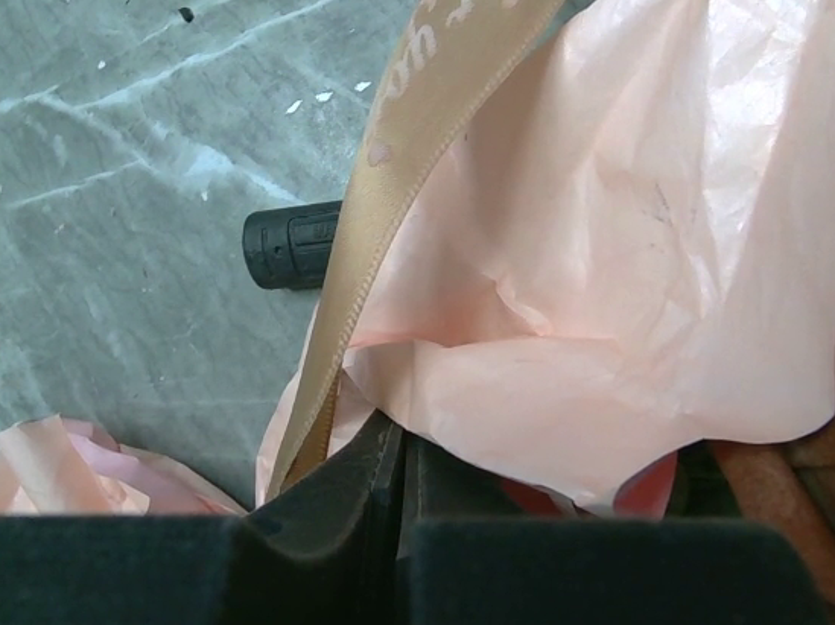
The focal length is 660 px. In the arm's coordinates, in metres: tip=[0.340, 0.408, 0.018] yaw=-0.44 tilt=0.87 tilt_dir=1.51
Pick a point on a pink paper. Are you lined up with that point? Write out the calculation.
Pink paper: pixel (631, 222)
Going straight down, the gripper lands at: (422, 403)
Offset right in the picture ~ 0.051 m
Offset up in the picture ~ 0.037 m
Picture right, in the arm's axes = (cos(yaw), sin(yaw)) = (cos(-0.44), sin(-0.44)) = (0.905, -0.426)
Picture up, in the arm's axes = (-sin(yaw), cos(yaw)) = (0.426, 0.905)
Move = offset right * picture right + offset up * picture up = 0.051 * (0.905, -0.426) + 0.037 * (0.426, 0.905) = (0.062, 0.012) m
Goal = tip + move = (0.340, 0.408) + (0.062, 0.012) = (0.402, 0.420) m
Distance to move = sqrt(0.062**2 + 0.012**2) = 0.063 m
Lined up (within 0.02 m)? 0.063 >= 0.02, so no
